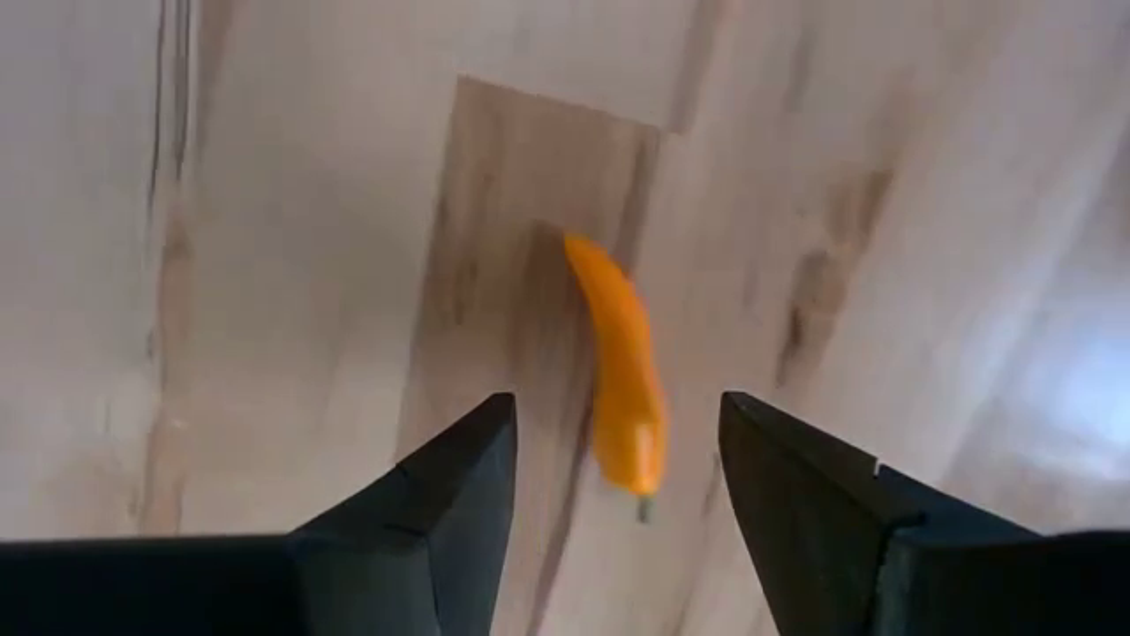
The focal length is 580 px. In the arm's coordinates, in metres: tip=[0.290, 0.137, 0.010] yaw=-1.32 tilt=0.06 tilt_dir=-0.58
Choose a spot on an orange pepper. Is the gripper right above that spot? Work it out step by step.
Orange pepper: at (617, 364)
Going straight down, the gripper lands at: (623, 383)
Gap right in the picture ≈ -0.002 m
Gap up in the picture ≈ 0.004 m
Picture right, in the arm's axes = (cos(yaw), sin(yaw)) = (cos(-1.32), sin(-1.32)) = (0.248, -0.969)
Picture up, in the arm's axes = (-sin(yaw), cos(yaw)) = (0.969, 0.248)
Move = gap right × picture right + gap up × picture up = -0.002 × (0.248, -0.969) + 0.004 × (0.969, 0.248) = (0.003, 0.003) m
Goal = tip + move = (0.290, 0.137) + (0.003, 0.003) = (0.293, 0.140) m
Distance to move = √(0.003² + 0.003²) = 0.004 m
Lined up (within 0.02 m)? 0.004 < 0.02, so yes
